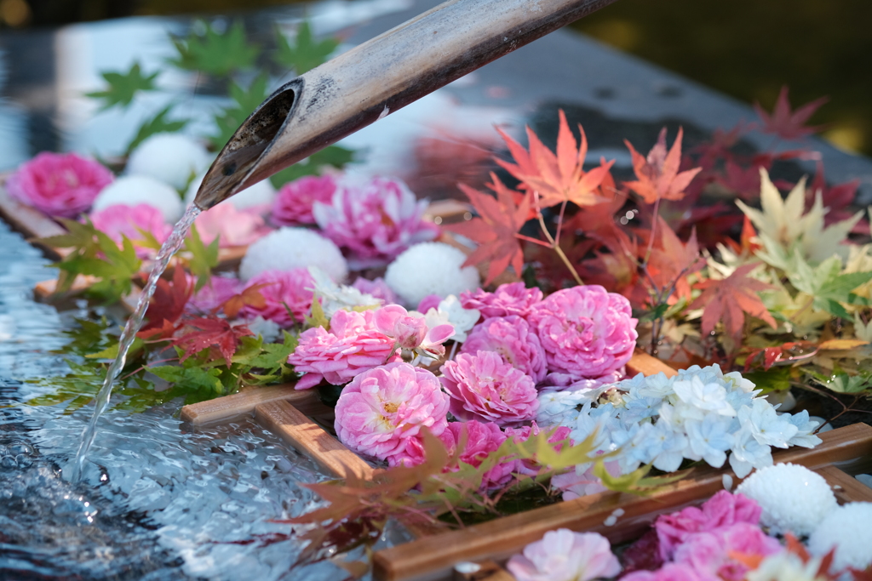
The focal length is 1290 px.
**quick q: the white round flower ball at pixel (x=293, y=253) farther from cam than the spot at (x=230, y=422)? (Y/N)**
Y

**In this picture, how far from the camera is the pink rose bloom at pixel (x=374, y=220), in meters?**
Roughly 0.621 meters from the viewpoint.

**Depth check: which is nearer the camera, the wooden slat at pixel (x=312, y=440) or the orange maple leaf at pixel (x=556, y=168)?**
The wooden slat.

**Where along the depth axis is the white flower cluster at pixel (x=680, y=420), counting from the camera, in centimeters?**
The camera is 45.6 centimeters from the white flower cluster at pixel (x=680, y=420).

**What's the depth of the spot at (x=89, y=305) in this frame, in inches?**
The spot at (x=89, y=305) sits about 23.7 inches away.

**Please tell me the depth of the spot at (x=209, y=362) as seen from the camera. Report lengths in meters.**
Somewhere near 0.526 meters.

